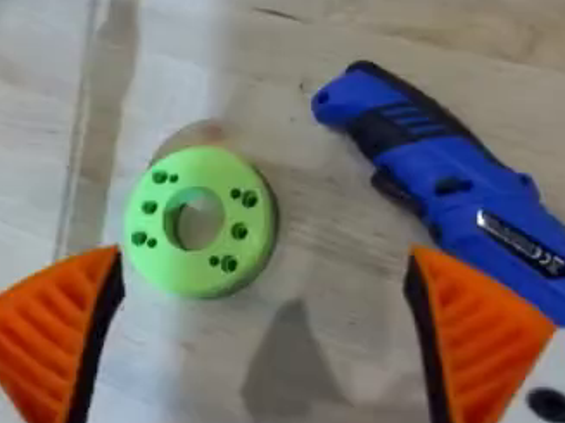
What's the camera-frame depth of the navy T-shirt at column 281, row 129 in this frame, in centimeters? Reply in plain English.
There isn't a navy T-shirt in this view.
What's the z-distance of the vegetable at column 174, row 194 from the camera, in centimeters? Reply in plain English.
I can't spot any vegetable.
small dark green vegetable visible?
nope
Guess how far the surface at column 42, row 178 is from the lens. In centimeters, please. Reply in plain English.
41.0 cm.
